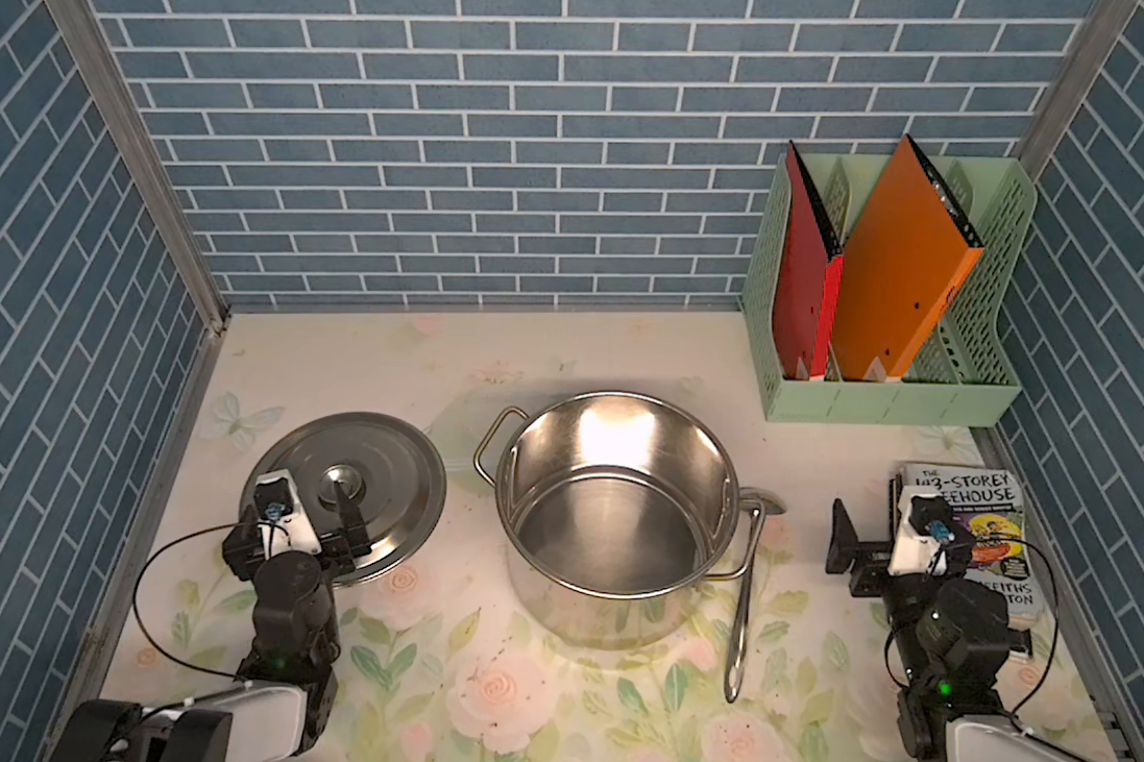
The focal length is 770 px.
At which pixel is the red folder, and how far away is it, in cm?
(804, 346), 102.8 cm
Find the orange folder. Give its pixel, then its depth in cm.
(903, 261), 101.0 cm
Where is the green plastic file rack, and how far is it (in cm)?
(963, 371), 115.2 cm
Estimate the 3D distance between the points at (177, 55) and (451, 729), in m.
0.855
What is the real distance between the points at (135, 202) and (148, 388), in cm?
25.6
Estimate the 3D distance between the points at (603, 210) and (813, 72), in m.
0.329
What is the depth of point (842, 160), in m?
1.048
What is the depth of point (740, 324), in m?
1.228
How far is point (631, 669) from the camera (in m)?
0.872
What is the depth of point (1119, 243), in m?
0.903
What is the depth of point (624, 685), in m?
0.863
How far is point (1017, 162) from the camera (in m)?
1.046
